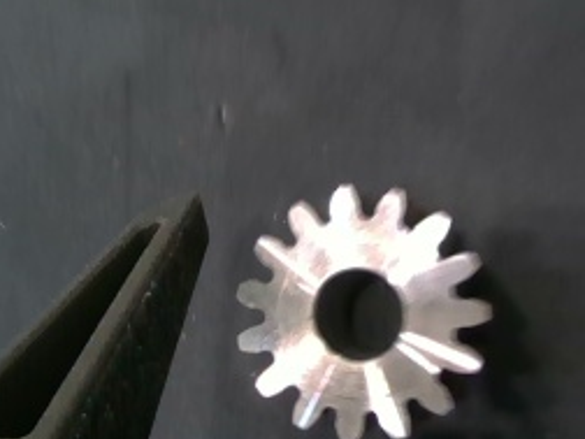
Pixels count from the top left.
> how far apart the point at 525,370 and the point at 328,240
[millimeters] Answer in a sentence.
The point at 328,240 lies at a distance from the point at 525,370 of about 48 millimeters.
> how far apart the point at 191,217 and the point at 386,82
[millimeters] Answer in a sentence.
The point at 386,82 lies at a distance from the point at 191,217 of about 50 millimeters.
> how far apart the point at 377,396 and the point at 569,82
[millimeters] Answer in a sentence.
The point at 569,82 lies at a distance from the point at 377,396 of about 70 millimeters.
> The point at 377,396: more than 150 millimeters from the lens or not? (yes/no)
no
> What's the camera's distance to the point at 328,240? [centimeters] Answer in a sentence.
The distance from the camera to the point at 328,240 is 12.5 centimeters.
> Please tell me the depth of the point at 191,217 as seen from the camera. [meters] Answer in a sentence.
The distance from the camera to the point at 191,217 is 0.124 meters.
